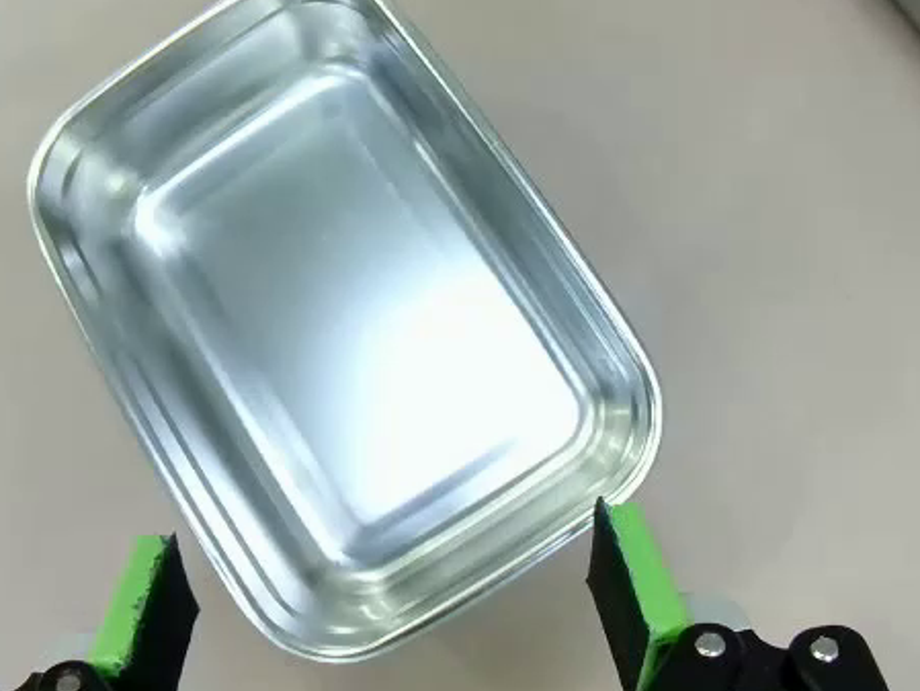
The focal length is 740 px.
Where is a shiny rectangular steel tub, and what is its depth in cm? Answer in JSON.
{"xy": [382, 386], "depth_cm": 24.6}
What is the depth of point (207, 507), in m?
0.200
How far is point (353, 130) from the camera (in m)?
0.258
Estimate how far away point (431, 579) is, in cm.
23.0
